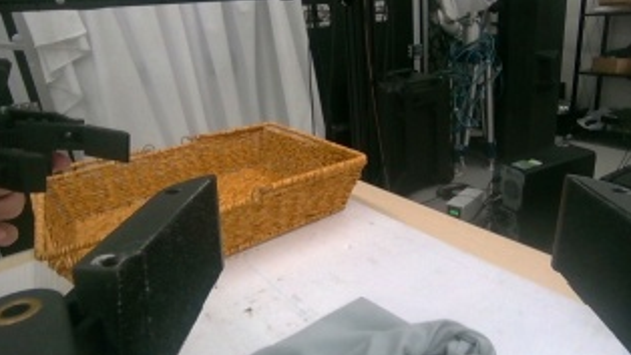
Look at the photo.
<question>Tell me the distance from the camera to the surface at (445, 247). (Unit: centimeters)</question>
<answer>Estimated at 53.0 centimetres.</answer>
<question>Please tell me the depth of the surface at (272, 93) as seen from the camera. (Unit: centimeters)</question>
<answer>The depth is 210.3 centimetres.</answer>
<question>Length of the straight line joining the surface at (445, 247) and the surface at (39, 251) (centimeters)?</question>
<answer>About 43.9 centimetres.</answer>
